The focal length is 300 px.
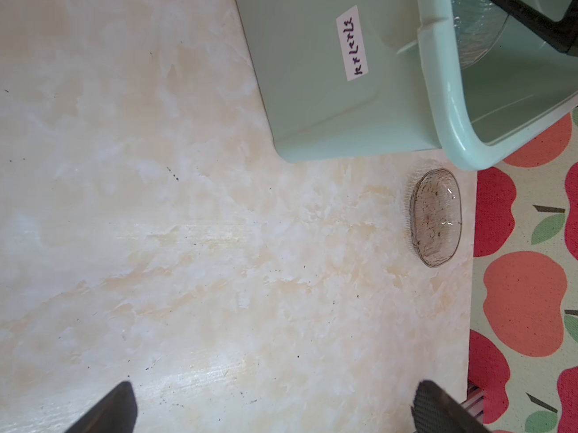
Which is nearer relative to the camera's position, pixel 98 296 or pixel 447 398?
pixel 447 398

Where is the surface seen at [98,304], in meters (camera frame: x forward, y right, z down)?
(0.224, -0.149, 0.064)

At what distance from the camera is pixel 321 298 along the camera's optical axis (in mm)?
364

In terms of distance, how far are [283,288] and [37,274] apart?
0.216 metres

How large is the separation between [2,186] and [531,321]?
79.5 centimetres

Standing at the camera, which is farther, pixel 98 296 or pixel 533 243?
pixel 533 243

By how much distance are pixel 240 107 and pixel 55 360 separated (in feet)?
0.823

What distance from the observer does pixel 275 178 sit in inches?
12.68

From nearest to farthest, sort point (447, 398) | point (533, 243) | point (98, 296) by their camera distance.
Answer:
point (447, 398)
point (98, 296)
point (533, 243)

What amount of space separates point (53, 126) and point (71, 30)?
0.221 feet

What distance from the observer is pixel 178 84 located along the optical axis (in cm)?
26.1

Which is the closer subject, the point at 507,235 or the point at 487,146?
the point at 487,146

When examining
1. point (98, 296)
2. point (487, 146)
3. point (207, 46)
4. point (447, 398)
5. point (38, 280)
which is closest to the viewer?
point (447, 398)

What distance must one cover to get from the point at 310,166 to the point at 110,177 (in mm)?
207

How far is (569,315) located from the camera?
0.546 metres

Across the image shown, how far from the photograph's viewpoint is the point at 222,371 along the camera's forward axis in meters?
0.286

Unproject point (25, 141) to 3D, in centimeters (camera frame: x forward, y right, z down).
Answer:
(19.9, -18.2, -4.8)

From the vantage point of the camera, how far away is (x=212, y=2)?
279 millimetres

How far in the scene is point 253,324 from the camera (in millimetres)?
306

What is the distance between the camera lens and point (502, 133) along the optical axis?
0.201 m

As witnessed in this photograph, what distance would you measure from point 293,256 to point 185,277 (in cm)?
12.3

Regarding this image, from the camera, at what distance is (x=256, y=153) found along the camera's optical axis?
0.307 metres

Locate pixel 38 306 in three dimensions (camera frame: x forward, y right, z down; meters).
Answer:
(0.202, -0.178, 0.060)
